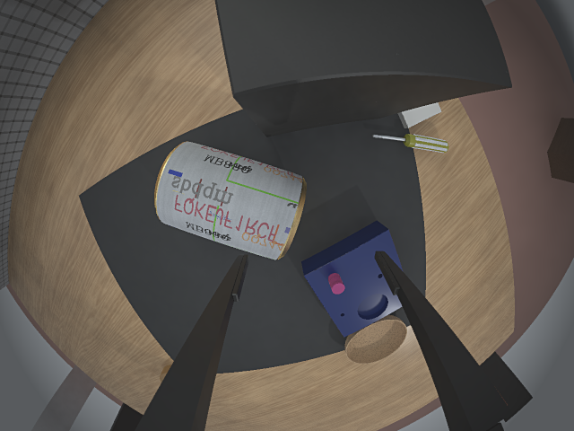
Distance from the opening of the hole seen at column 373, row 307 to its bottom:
0.8 cm
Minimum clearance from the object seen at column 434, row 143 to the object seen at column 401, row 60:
1.6 cm
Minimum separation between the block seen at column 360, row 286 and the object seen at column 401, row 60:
10.7 cm
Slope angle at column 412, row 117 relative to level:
0°
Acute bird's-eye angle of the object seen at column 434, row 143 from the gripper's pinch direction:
2°
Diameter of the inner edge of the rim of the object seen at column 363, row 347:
9.0 cm
